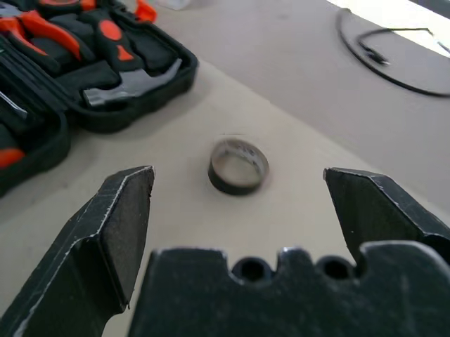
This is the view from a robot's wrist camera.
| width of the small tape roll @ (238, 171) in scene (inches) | 2 |
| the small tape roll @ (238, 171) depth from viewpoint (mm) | 237 |
